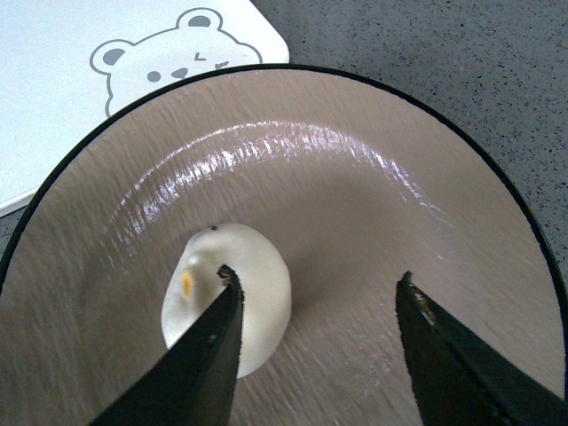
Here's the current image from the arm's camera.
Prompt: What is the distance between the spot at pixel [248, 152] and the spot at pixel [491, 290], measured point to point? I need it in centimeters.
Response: Approx. 12.9cm.

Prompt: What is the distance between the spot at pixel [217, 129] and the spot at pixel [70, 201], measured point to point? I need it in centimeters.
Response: Approx. 7.5cm.

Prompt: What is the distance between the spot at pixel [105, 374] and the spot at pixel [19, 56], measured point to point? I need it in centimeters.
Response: Approx. 24.9cm.

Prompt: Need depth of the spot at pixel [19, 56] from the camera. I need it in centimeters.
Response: Approx. 25.6cm.

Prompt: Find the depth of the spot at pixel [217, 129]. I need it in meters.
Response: Approx. 0.179m.

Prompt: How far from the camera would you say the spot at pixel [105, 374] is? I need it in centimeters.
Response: Approx. 13.6cm.

